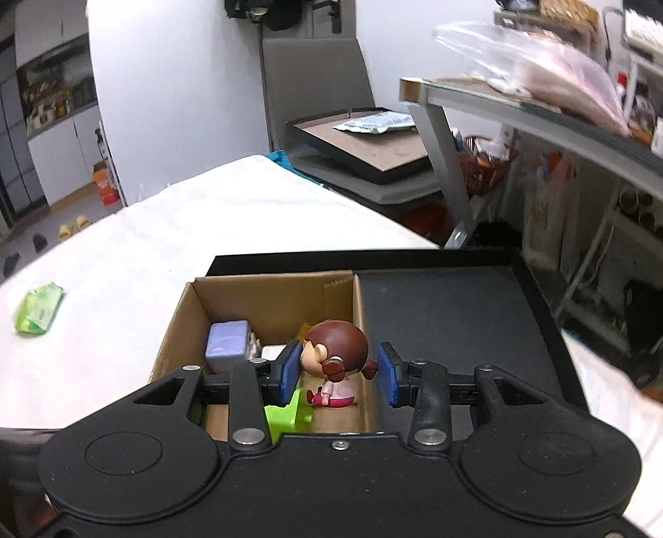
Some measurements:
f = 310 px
The range from the camera to the spot at pixel 184,202 is 22 in.
The range from the camera to the brown-haired doll at pixel 336,360 is 4 in.
The range from the camera to the spot at pixel 326,211 is 19 in.
The range from the camera to the spot at pixel 195,144 is 53 in.
The range from the camera to the spot at pixel 565,192 is 19 in.
The range from the camera to the spot at pixel 173,116 is 47 in.
Of the spot at pixel 468,387 and the spot at pixel 289,33, the one nearer the lens is the spot at pixel 468,387.
Taking depth into account, the brown-haired doll at pixel 336,360 and the spot at pixel 184,202 are 23 in apart.
